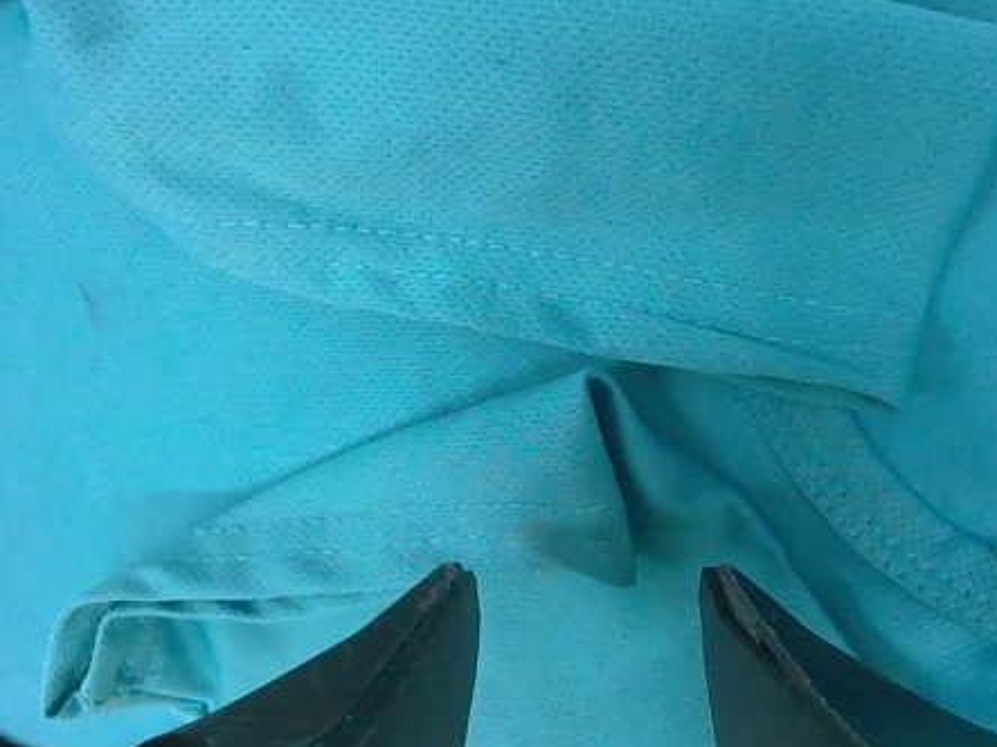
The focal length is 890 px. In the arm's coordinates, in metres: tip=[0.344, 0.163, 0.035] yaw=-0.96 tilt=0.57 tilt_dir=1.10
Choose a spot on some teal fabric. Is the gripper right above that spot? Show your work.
Teal fabric: at (309, 266)
Where the gripper would land: (605, 554)
Offset right in the image ≈ -0.050 m
Offset up in the image ≈ 0.050 m
Image right, in the arm's axes = (cos(yaw), sin(yaw)) = (cos(-0.96), sin(-0.96)) = (0.574, -0.819)
Image up, in the arm's axes = (-sin(yaw), cos(yaw)) = (0.819, 0.574)
Move = offset right × image right + offset up × image up = -0.050 × (0.574, -0.819) + 0.050 × (0.819, 0.574) = (0.012, 0.070) m
New position = tip + move = (0.344, 0.163) + (0.012, 0.070) = (0.356, 0.233) m
Distance to move = √(0.012² + 0.070²) = 0.071 m
Lined up (within 0.02 m)? 0.071 ≥ 0.02, so no
